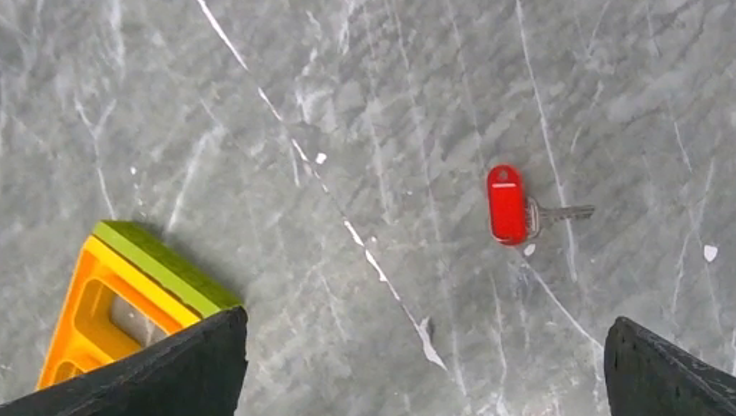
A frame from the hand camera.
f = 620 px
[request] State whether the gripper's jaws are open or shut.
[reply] The gripper's jaws are open, with a wide gap between them.
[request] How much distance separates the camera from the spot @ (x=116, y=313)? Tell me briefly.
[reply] Approximately 0.426 meters.
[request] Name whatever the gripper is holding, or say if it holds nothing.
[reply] Nothing
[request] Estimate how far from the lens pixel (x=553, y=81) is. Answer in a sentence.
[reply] That's 0.371 meters.
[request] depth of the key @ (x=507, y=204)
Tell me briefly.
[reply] Close to 0.360 meters.
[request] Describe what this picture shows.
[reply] A key with a red tag lies on a grey, white-veined surface, with a yellow-orange and green object at the lower left and two dark gripper jaws at the bottom edge.
